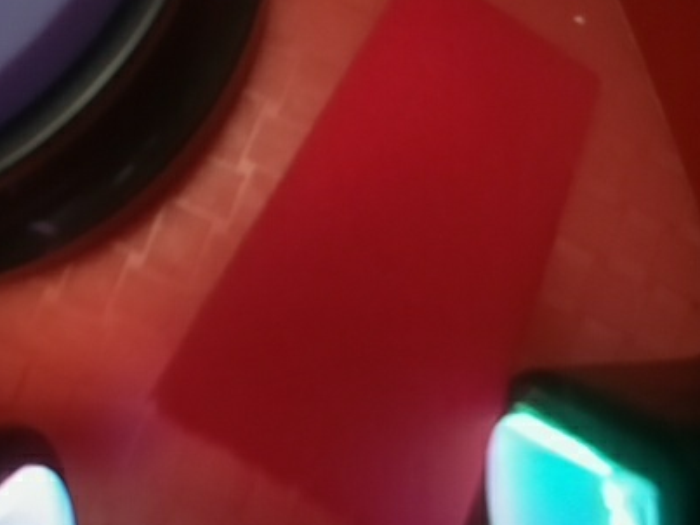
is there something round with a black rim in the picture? yes, partly in view
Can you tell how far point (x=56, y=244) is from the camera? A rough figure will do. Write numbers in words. six centimetres
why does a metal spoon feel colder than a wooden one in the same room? metal conducts heat away from your hand faster than wood does.
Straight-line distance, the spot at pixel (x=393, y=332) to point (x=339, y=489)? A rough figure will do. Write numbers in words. two centimetres
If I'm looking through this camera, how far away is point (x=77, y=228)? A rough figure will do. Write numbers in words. six centimetres
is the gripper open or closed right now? looks open
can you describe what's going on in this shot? a flat, plain red piece with straight edges lies on an orange-red surface with a faint woven or tiled pattern. part of a round, black-rimmed object with a purplish middle shows at the top left, and brightly lit gripper tips poke in along the bottom. the whole image is fairly blurry.
